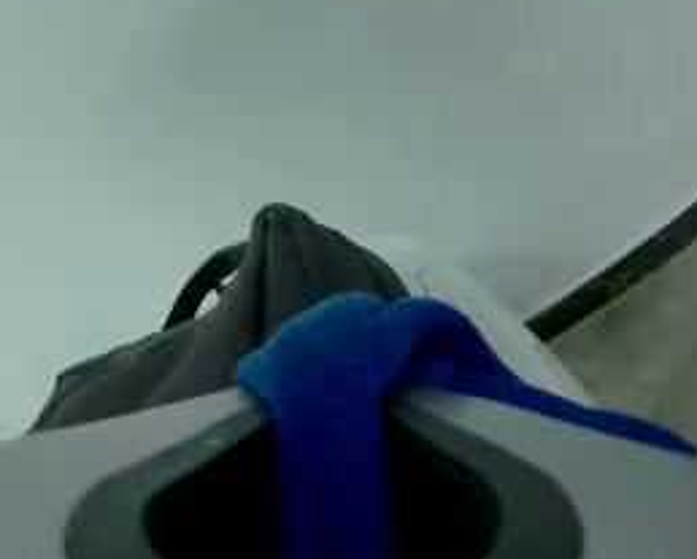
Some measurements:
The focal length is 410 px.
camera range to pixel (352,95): 49.9 centimeters.
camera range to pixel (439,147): 54.2 centimeters.
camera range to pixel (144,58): 45.5 centimeters.
